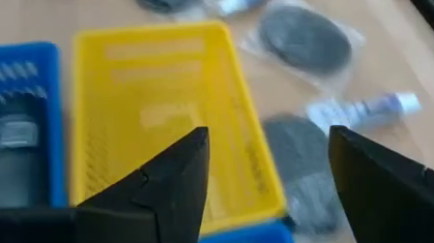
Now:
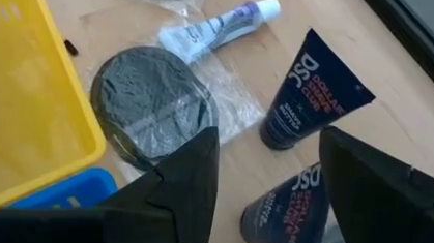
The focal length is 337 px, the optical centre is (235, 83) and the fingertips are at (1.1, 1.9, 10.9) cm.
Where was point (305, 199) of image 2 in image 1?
out of view
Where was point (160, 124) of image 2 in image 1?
[307, 190]
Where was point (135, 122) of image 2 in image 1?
[287, 183]
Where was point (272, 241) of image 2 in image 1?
out of view
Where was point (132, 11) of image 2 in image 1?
[285, 83]
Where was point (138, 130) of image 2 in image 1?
[288, 191]
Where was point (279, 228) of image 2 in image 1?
out of view
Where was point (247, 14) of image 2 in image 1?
[389, 105]
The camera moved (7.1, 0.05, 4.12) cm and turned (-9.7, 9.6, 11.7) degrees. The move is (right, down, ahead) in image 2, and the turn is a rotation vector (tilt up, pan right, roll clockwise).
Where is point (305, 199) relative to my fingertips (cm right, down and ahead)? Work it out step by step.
Same point in image 1: out of view, so can't triangulate
Depth by eye: about 14.7 cm
Right of the camera = (x - centre x) * depth / focal length = (305 - 235) * 14.7 / 337 = 3.1 cm
Down from the camera = (y - centre y) * depth / focal length = (199 - 83) * 14.7 / 337 = 5.1 cm
Offset = (right, down, depth) - fingertips = (3.1, 5.1, 14.7) - (1.1, 1.9, 10.9) = (2.0, 3.2, 3.8) cm
Would the fingertips close on that exact spot? no
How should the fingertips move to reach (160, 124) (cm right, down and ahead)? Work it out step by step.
Same point in image 1: (307, 190)
Lens distortion: small
Corrected for the turn = (307, 190) rotated by (9.7, -9.6, -11.7) degrees = (262, 118)
Parallax in x = 262 - 160 = 102 px
Pixels from centre = 262 - 235 = 27 px
Depth = (focal length * move right - pixels from centre * move ahead) / parallax = (337 * 7.1 - 27 * 4.12) / 102 = (2392.7 - 111.24) / 102 = 2281.46 / 102 = 22.4 cm
Right of the camera = (x - centre x) * depth / focal length = (160 - 235) * 22.4 / 337 = -5.0 cm
Down from the camera = (y - centre y) * depth / focal length = (124 - 83) * 22.4 / 337 = 2.7 cm
Offset = (right, down, depth) - fingertips = (-5.0, 2.7, 22.4) - (1.1, 1.9, 10.9) = (-6.1, 0.8, 11.5) cm
Would the fingertips close on that exact spot? no
